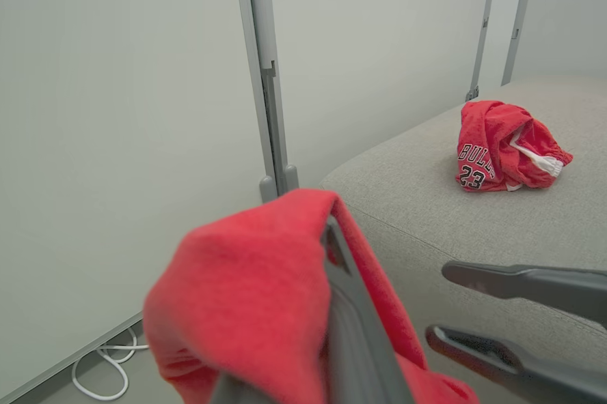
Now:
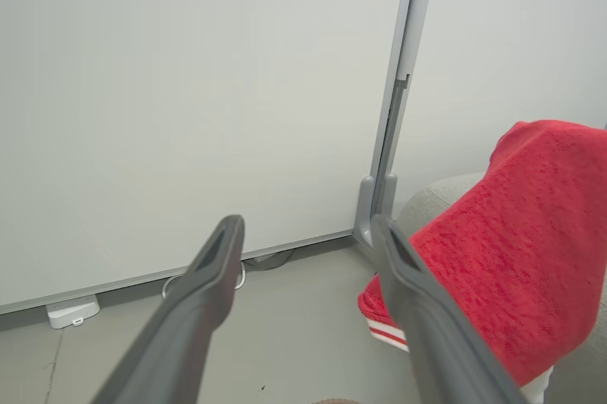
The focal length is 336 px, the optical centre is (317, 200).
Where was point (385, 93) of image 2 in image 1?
[255, 87]
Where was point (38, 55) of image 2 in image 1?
out of view
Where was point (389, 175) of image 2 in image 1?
[287, 167]
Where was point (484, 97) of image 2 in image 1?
[359, 62]
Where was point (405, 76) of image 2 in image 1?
[270, 64]
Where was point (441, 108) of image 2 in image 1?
[319, 85]
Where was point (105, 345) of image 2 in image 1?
out of view
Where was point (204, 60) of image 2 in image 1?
[6, 116]
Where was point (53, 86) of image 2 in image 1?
out of view
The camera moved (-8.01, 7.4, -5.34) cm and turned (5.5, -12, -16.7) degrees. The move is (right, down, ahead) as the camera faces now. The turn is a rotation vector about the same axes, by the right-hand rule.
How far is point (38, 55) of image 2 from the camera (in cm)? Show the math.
Same point in image 1: out of view, so can't triangulate
Estimated depth ~ 47.1 cm
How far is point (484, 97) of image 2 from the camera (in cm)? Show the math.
Same point in image 1: (359, 62)
Lens distortion: small
Without the rotation = (359, 62) rotated by (-5.5, 12, 16.7) degrees = (465, 119)
Disparity in y = 119 - 97 = 22 px
Pixels from centre = 119 - 200 = -81 px
Depth = (focal length * move down - pixels from centre * move ahead) / disparity = (336 * 7.4 - (-81) * (-5.34)) / 22 = (2486.4 - 432.54) / 22 = 2053.86 / 22 = 93.4 cm
